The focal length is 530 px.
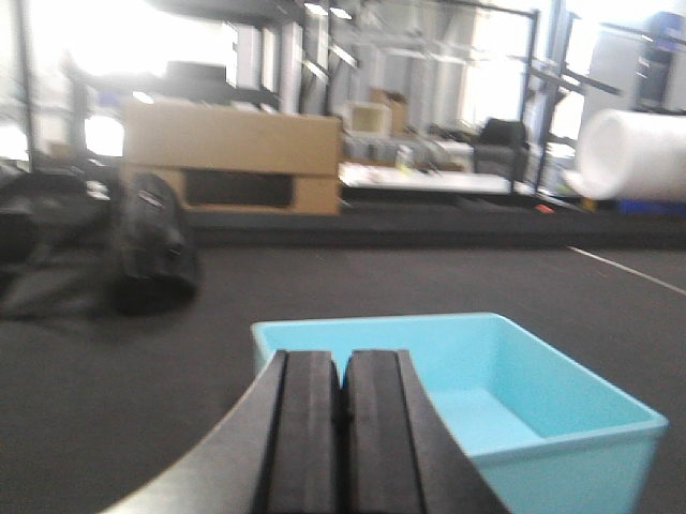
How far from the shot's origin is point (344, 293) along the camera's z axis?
950 mm

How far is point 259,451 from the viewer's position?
8.1cm

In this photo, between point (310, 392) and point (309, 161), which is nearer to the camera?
point (310, 392)

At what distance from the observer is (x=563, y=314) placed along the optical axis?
97.7 centimetres

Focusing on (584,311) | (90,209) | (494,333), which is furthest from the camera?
(90,209)

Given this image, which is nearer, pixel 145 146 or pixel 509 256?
pixel 145 146

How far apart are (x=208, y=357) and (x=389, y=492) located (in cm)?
64.0

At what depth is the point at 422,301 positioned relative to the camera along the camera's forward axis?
95.9 centimetres

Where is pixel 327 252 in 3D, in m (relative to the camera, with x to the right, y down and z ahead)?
(-0.004, 0.043, 1.199)

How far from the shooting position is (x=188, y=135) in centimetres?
112.0

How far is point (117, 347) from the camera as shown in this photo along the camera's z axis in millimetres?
684

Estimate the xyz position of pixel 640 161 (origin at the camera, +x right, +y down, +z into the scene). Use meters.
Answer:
(1.123, -0.261, 1.917)

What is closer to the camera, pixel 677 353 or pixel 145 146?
pixel 677 353

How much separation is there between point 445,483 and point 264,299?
0.825 m

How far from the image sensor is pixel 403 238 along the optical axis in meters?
1.301

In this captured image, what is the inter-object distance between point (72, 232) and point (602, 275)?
1198 mm

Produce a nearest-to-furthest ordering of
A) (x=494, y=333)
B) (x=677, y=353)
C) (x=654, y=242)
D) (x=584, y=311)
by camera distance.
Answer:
(x=494, y=333) < (x=677, y=353) < (x=584, y=311) < (x=654, y=242)

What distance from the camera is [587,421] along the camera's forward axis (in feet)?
1.738

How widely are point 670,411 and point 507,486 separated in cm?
37.8

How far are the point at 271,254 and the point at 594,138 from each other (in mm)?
1580

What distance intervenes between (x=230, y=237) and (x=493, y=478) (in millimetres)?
845

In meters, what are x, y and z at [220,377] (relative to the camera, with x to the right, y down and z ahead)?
(-0.130, 0.173, 0.634)

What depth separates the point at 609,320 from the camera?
3.181ft
